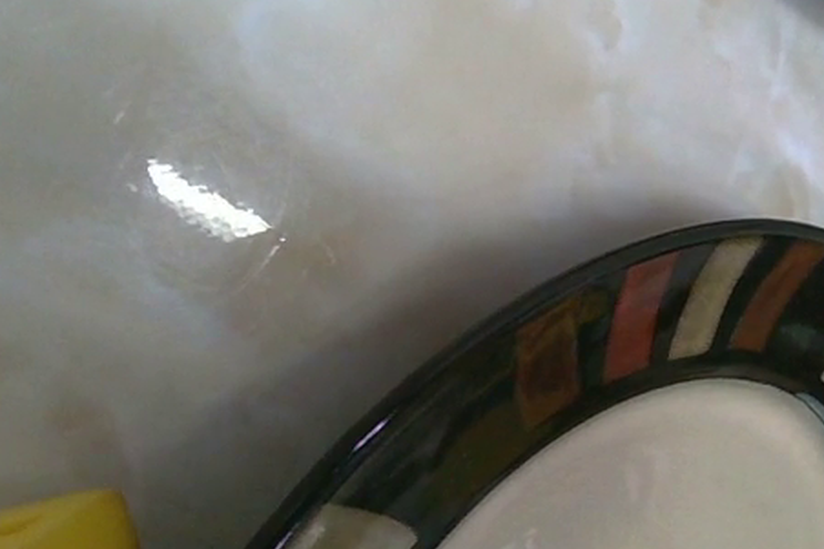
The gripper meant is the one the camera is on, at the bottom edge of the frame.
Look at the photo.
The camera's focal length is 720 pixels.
Q1. Quick sanity check: is the plate @ (597, 506) closer than 130 mm to the end effector tips? Return a boolean.
A1. True

